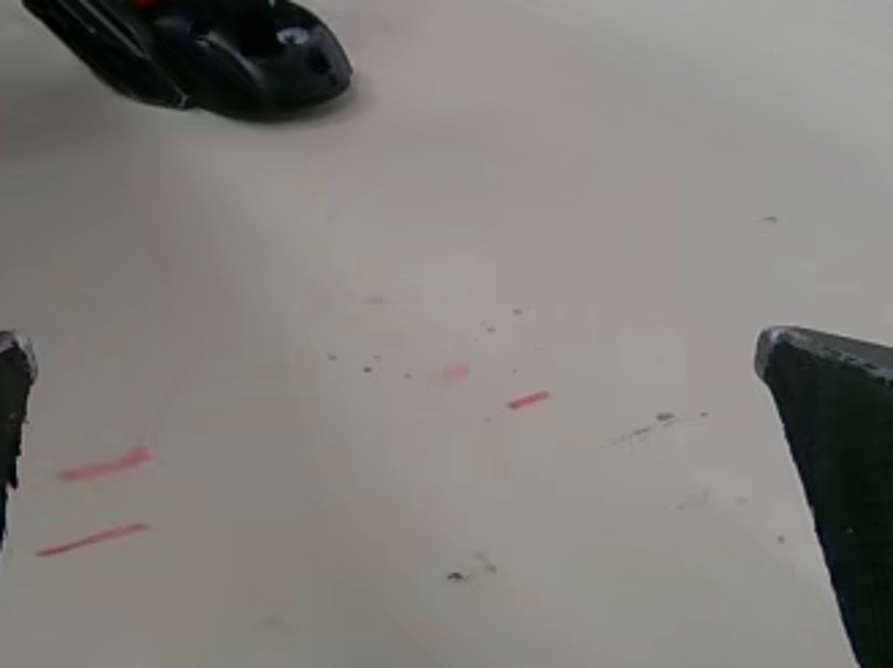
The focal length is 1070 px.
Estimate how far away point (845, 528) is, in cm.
8.9
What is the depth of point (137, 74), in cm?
39.8
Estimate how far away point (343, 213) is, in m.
0.340
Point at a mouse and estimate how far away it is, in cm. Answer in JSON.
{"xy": [256, 58], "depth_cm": 38.9}
